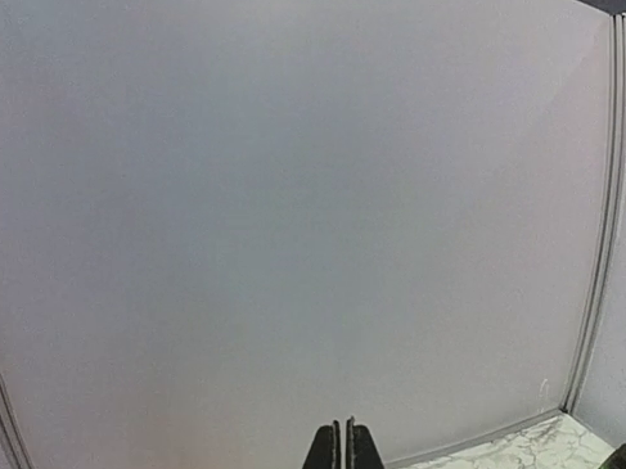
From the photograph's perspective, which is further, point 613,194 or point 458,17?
point 613,194

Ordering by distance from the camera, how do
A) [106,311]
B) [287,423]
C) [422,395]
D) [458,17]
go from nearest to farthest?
[106,311]
[458,17]
[287,423]
[422,395]

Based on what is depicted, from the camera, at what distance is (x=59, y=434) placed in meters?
0.60

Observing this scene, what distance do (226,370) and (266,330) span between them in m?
0.09

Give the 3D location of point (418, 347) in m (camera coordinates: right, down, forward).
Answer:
(0.186, 0.202, 0.739)

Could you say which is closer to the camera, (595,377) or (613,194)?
(613,194)

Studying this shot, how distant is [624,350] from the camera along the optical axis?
772mm

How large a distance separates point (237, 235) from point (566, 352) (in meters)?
0.79

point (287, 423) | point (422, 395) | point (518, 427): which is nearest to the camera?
point (287, 423)

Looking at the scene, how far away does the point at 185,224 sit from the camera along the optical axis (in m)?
0.59

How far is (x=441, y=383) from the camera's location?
2.543ft

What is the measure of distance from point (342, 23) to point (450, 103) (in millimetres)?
216

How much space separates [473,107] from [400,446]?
0.65 m

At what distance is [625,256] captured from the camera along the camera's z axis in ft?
2.54

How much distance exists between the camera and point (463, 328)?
758mm

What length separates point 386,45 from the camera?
0.60 metres

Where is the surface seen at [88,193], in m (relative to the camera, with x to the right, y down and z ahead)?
(-0.309, -0.054, 0.541)

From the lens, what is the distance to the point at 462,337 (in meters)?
0.76

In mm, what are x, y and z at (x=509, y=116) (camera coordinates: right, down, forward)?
(344, -206, 686)

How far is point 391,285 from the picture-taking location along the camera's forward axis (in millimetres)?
695

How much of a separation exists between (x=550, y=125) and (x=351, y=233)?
1.458 ft

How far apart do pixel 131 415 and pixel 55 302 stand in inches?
8.66

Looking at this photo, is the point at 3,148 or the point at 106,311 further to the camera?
the point at 106,311
